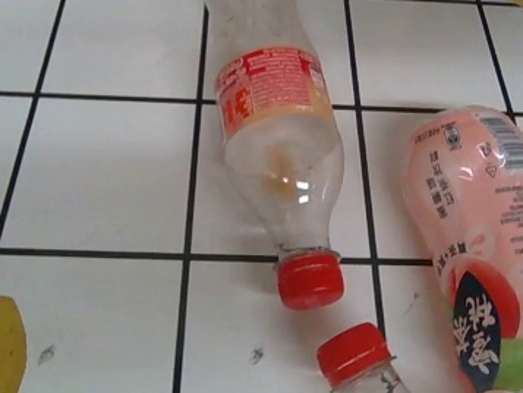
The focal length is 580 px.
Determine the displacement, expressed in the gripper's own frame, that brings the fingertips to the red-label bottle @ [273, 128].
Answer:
Move the gripper 1 mm left, 59 mm down and 183 mm forward.
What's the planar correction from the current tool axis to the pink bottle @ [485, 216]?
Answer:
To line the gripper up with the pink bottle @ [485, 216] in its own frame, it should move 97 mm right and 87 mm down.
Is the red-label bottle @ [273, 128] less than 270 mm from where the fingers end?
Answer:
Yes.
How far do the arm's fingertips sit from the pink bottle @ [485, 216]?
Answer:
197 mm away.
